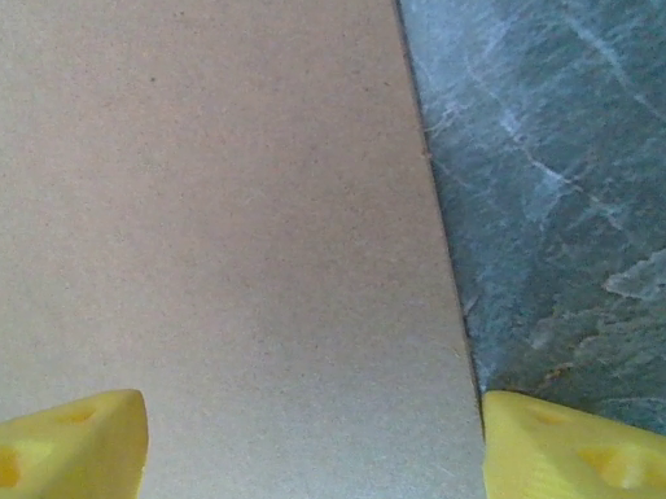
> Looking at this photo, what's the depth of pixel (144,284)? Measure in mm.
Around 122 mm.
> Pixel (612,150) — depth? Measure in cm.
Around 7.2 cm.
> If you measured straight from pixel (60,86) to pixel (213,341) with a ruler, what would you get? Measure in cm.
Around 6.8 cm.
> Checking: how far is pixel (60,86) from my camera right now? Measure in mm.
Around 110 mm.
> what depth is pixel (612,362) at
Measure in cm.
Around 8.3 cm.
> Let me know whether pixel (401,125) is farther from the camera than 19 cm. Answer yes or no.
No.
